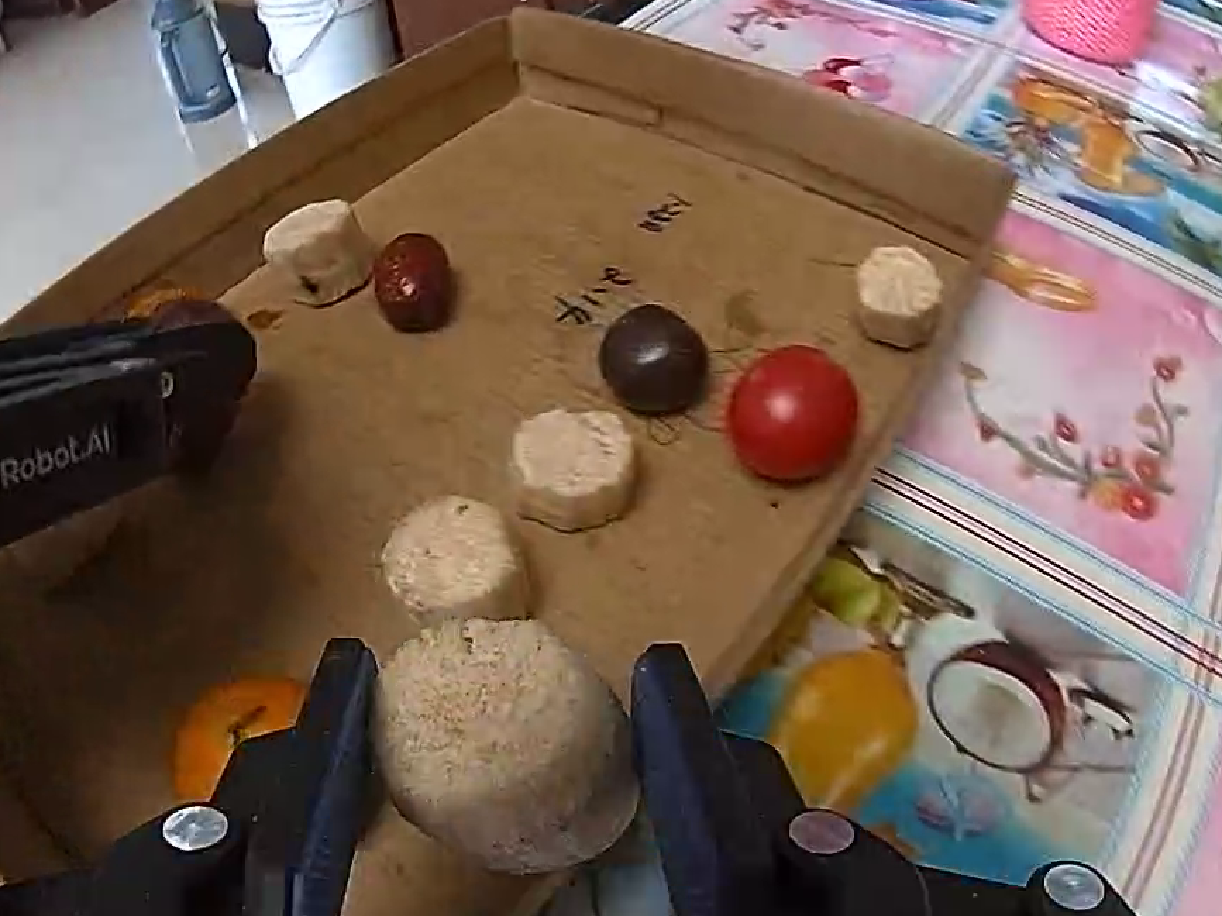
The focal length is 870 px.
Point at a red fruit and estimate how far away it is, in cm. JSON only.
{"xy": [795, 410], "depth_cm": 18.2}
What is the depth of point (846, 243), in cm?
25.1
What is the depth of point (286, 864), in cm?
7.5
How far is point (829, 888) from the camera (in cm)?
7.0
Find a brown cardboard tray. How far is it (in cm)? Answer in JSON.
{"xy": [584, 168], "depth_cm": 29.1}
